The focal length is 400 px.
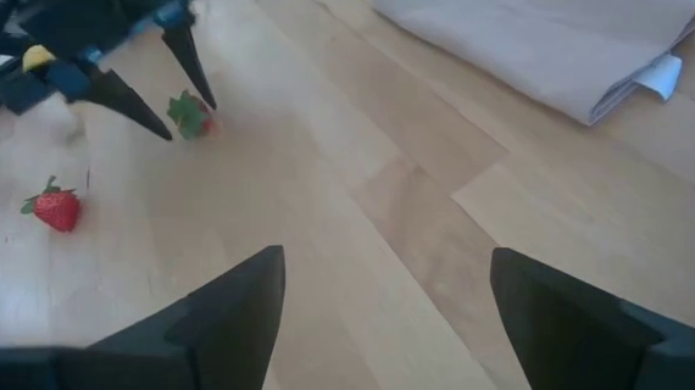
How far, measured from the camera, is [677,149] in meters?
0.209

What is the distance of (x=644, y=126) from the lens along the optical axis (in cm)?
22.2

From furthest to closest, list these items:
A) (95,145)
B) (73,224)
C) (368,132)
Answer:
(95,145) → (73,224) → (368,132)

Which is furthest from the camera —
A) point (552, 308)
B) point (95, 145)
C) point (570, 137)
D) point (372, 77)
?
point (95, 145)

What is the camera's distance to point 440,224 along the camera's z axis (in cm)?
23.2

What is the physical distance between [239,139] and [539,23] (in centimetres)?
25.1

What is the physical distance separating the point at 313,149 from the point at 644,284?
0.220 metres

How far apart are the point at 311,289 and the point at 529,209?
134 mm

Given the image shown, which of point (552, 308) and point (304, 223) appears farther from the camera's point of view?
point (304, 223)

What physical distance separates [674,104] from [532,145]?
3.18 inches

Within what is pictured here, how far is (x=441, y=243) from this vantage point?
225mm

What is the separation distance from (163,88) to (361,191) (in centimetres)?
29.7

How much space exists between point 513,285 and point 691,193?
168mm

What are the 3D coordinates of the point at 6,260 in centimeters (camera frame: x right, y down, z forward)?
(-30.6, 5.9, 35.7)

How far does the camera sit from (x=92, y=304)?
29.2 centimetres

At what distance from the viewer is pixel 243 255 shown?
269 mm

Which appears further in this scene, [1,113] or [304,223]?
[1,113]

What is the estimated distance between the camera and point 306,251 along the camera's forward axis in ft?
0.832

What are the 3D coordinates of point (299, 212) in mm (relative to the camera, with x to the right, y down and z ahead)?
(-33, 12, 273)

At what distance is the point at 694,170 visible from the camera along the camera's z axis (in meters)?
0.199

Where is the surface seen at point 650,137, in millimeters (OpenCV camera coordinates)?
(170, -33, 218)

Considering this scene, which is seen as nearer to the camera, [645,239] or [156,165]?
[645,239]

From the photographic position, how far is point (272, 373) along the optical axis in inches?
8.47
